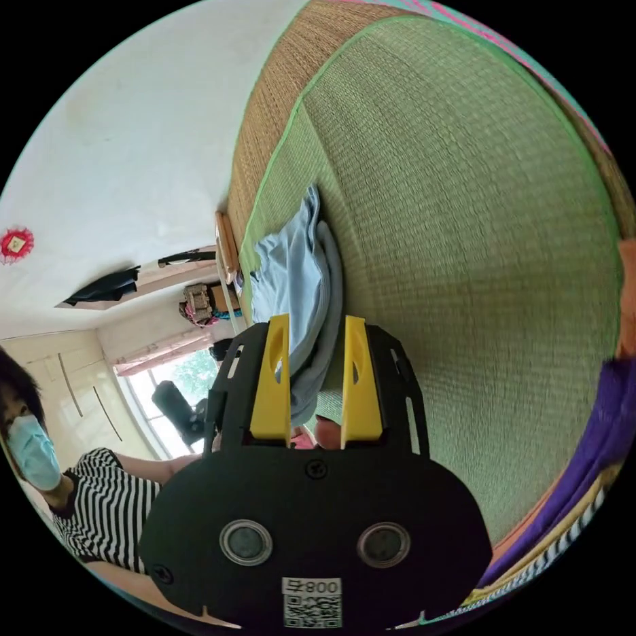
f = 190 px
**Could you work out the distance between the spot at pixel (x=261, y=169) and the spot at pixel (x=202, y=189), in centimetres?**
55.2 cm

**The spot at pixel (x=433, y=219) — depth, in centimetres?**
12.8 cm

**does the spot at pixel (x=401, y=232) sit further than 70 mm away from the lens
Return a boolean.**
True

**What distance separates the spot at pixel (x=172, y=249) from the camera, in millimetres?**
1170 mm

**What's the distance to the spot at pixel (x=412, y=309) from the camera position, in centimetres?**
17.4 cm

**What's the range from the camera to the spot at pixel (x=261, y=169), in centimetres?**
38.5 cm

